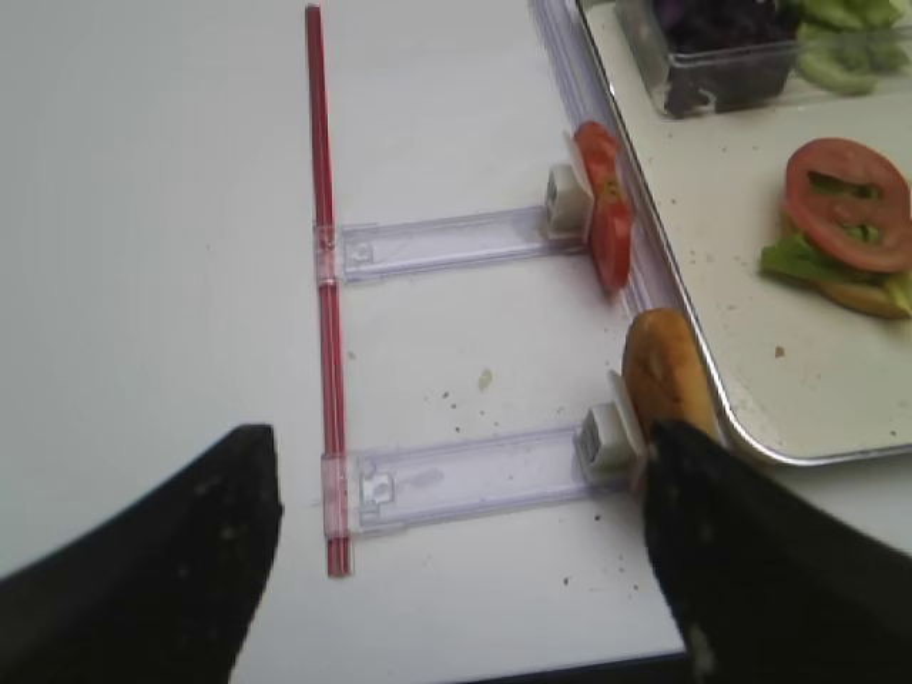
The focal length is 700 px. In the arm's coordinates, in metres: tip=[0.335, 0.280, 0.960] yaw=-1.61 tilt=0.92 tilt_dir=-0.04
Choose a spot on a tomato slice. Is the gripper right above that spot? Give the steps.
Tomato slice: pixel (821, 214)
Where the gripper would land: (455, 626)
Offset right in the picture ≈ 0.192 m
Offset up in the picture ≈ 0.192 m
Picture right, in the arm's axes = (cos(yaw), sin(yaw)) = (cos(-1.61), sin(-1.61)) = (-0.039, -0.999)
Picture up, in the arm's axes = (-sin(yaw), cos(yaw)) = (0.999, -0.039)
Move = offset right * picture right + offset up * picture up = 0.192 * (-0.039, -0.999) + 0.192 * (0.999, -0.039) = (0.184, -0.199) m
Target = tip + move = (0.335, 0.280) + (0.184, -0.199) = (0.519, 0.081) m
Distance to move = sqrt(0.184^2 + (-0.199)^2) = 0.271 m
Lined up (within 0.02 m)? 0.271 >= 0.02, so no
